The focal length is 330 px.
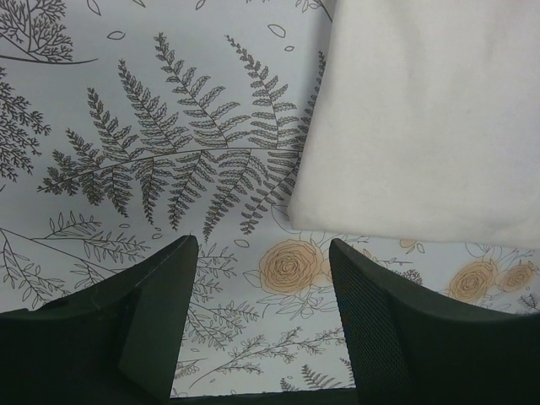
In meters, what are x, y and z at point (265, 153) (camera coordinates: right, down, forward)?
(0.001, -0.026, 0.168)

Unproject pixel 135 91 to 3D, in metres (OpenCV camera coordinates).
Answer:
(-0.056, -0.050, 0.143)

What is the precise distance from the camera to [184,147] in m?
0.158

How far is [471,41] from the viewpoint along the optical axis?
154 millimetres

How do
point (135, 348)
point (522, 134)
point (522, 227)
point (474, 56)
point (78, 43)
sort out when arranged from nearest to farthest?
1. point (135, 348)
2. point (78, 43)
3. point (474, 56)
4. point (522, 134)
5. point (522, 227)

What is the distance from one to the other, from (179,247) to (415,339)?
87mm

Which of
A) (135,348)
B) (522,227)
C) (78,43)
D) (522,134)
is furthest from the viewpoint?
(522,227)

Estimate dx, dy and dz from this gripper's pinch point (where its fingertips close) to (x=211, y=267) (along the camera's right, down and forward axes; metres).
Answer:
(-0.029, 0.018, 0.041)

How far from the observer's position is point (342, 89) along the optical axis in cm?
14.6

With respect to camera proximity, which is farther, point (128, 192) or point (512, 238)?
point (512, 238)

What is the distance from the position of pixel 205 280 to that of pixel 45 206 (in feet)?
0.297

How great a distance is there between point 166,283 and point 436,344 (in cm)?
8.0

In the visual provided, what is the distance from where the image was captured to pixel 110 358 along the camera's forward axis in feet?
0.229

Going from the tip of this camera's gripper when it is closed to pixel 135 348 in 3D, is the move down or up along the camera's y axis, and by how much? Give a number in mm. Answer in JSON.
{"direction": "down", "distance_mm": 18}

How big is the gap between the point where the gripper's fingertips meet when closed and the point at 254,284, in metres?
0.061

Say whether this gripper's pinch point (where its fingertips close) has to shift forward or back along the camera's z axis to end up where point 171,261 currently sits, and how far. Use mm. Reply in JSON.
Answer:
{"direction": "back", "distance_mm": 35}

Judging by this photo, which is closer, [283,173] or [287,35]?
[287,35]

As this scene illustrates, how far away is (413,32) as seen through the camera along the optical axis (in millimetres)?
147

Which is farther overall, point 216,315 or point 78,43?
point 216,315

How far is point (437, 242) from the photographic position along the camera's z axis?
0.720ft

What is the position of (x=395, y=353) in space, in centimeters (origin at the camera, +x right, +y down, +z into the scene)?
(3.0, 3.3, 7.4)

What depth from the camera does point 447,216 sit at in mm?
197

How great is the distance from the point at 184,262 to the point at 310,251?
3.64 inches

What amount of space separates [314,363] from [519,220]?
0.170m

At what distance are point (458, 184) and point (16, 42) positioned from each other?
22.2cm

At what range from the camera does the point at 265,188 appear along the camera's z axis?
0.577 feet

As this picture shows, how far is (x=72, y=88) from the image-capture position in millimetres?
138
